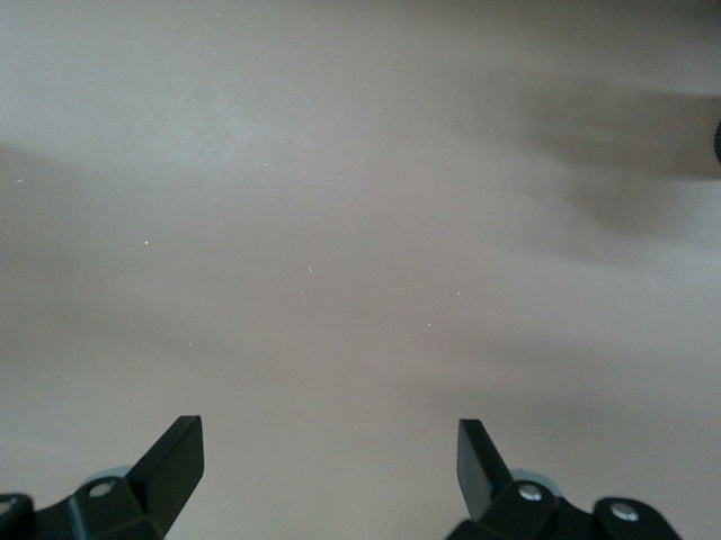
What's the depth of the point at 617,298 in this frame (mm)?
Its depth is about 541 millimeters.
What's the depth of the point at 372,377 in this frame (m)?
Approximately 0.574 meters.
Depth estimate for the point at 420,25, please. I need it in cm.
That's 51.2 centimeters.
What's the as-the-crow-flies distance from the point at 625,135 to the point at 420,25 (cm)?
roughly 27.7 centimeters
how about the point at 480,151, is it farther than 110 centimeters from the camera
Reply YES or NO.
NO
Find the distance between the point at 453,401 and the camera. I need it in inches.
22.5 inches or so.
